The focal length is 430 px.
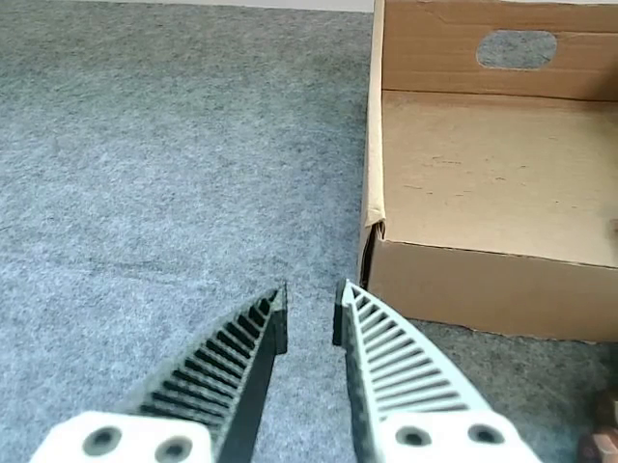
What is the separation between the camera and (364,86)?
315 millimetres

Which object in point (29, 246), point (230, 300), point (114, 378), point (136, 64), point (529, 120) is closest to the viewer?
point (114, 378)

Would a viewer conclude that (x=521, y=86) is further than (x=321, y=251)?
Yes

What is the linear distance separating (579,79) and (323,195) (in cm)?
19.2

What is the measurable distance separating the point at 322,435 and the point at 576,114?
25.9cm

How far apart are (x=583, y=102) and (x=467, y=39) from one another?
0.303 ft

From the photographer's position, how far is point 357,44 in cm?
35.2

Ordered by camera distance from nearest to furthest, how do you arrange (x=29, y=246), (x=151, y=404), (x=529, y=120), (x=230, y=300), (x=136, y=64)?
(x=151, y=404)
(x=230, y=300)
(x=29, y=246)
(x=529, y=120)
(x=136, y=64)

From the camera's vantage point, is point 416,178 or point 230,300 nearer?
point 230,300

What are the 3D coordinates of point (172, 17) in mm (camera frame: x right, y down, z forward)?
(-122, -191, 391)

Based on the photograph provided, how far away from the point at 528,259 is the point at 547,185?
0.123 metres

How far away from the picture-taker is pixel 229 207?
0.246 m

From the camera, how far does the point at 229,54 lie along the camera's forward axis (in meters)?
0.349

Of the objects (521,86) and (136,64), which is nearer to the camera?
(521,86)

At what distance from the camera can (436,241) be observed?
22.6 cm

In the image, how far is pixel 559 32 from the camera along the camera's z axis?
269mm

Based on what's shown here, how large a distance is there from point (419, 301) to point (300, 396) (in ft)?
0.206

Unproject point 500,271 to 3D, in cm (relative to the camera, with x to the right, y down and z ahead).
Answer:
(6.8, 1.4, 15.4)

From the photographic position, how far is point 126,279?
0.218 meters

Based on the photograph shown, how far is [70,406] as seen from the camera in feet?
0.590

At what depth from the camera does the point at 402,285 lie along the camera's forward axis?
0.562 ft

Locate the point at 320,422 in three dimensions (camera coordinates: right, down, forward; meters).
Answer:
(0.004, 0.076, 0.173)

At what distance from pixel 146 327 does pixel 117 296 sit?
0.081 ft
